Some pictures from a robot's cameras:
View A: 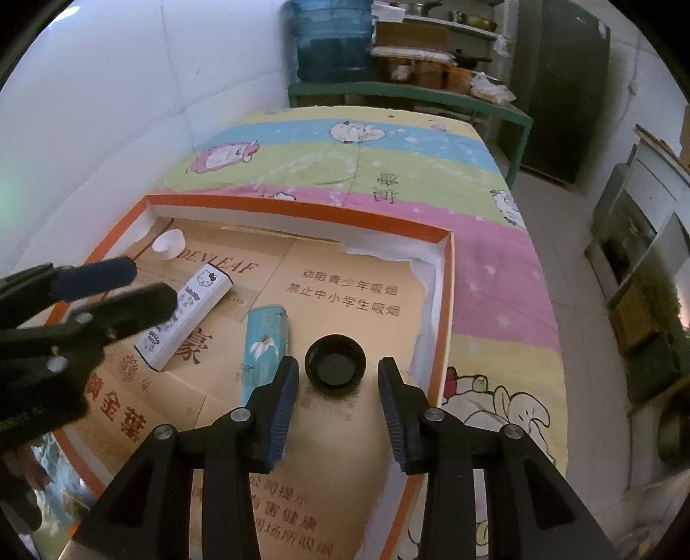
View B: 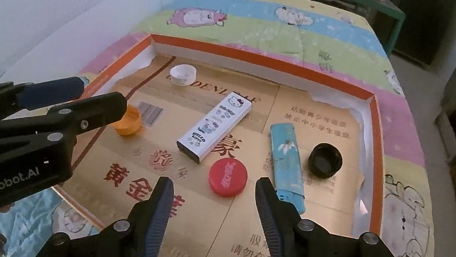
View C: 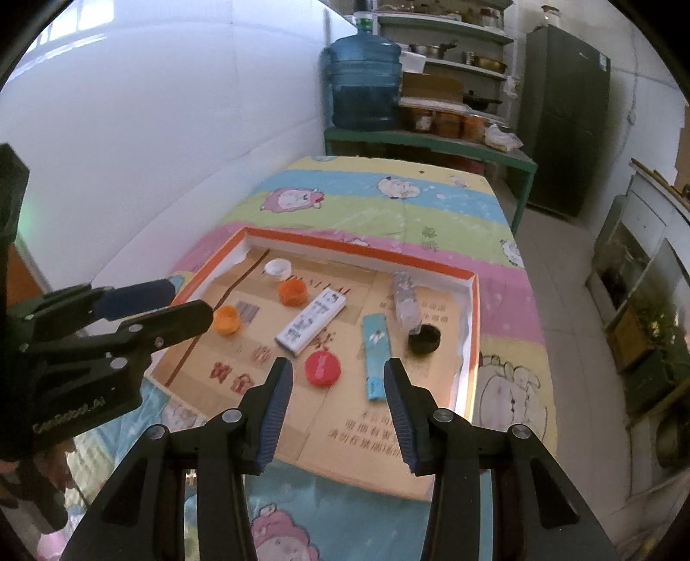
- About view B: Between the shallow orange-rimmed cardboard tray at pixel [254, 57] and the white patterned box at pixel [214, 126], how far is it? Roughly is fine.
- 11cm.
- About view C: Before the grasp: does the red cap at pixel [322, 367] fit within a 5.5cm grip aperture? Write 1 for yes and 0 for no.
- 1
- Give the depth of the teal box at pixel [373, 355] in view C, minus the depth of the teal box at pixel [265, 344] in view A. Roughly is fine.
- 9cm.
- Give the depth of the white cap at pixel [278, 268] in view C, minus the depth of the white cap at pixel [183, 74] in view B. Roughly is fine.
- 5cm.
